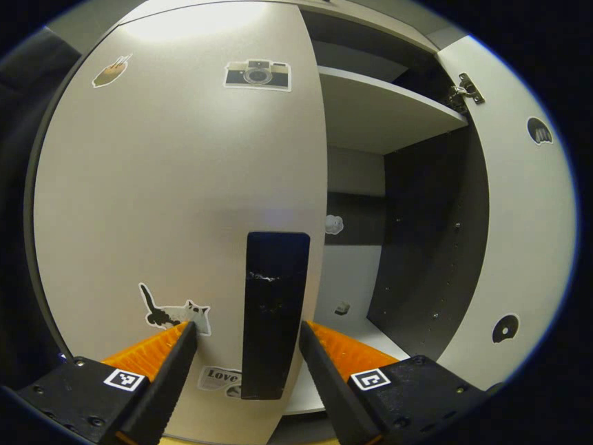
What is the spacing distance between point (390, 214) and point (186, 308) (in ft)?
1.468

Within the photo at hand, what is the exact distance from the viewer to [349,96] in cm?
22.9

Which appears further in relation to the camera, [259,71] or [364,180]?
[364,180]

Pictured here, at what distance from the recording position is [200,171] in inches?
4.88

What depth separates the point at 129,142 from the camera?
0.368 feet

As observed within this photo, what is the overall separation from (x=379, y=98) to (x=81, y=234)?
1.145 feet

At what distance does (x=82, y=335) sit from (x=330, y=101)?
0.416 m

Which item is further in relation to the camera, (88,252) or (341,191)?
(341,191)

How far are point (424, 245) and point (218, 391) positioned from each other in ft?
1.259

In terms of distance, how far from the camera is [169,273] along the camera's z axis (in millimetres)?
123

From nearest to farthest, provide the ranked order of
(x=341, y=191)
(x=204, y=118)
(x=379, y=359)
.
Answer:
(x=379, y=359), (x=204, y=118), (x=341, y=191)

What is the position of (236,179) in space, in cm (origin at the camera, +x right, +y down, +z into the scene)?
(-3.6, -3.0, 12.9)

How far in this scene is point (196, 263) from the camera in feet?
0.416

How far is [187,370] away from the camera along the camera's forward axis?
0.097 metres

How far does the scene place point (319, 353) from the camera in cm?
10.0

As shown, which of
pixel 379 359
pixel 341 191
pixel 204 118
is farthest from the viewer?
pixel 341 191

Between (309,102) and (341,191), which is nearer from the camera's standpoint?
(309,102)

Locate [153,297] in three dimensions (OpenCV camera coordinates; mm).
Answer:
(-98, 60, 122)

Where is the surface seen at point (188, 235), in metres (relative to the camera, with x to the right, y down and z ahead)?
(-0.067, 0.009, 0.125)

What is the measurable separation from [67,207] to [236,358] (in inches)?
7.71

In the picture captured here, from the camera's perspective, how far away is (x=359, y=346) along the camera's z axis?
105 mm

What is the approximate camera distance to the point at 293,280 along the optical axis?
106 mm

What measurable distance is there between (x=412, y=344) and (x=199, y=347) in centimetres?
37.5
